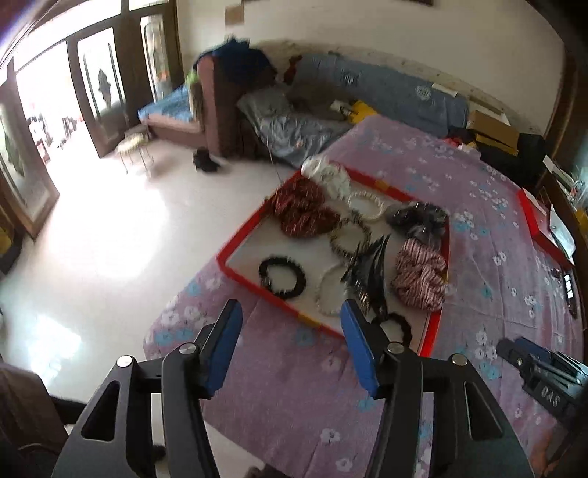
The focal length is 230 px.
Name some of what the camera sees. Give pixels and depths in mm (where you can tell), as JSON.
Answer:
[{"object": "pearl bracelet", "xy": [366, 205]}, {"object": "red-and-white striped scrunchie", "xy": [421, 274], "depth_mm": 247}, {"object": "black hair tie", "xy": [282, 275]}, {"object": "white tiled floor", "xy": [110, 239], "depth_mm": 1284}, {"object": "dark red scrunchie", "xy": [303, 213], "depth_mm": 294}, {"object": "red-rimmed tray", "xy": [235, 245], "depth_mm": 278}]

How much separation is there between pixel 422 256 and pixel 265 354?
0.723 ft

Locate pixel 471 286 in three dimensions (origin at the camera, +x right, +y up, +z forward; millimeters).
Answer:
(283, -65, 271)

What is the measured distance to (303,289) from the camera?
25.5 cm

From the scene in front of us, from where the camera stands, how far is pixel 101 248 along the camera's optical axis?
123.3 cm

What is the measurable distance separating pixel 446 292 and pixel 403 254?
9.3 cm

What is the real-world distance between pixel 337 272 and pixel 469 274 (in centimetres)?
23.6

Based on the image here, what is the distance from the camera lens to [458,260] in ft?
0.993

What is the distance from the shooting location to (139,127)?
2.106 m

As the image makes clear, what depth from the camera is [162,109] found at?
1.853 meters

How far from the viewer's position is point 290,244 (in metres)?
0.295

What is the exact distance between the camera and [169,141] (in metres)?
2.132

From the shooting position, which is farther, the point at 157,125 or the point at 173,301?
the point at 157,125

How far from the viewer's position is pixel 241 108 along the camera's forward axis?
4.775ft

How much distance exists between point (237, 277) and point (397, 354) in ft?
0.675

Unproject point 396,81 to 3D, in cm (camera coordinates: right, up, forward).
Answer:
(75.6, 119.7, 120.1)

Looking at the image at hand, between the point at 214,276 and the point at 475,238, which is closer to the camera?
the point at 214,276

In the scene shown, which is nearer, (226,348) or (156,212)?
(226,348)
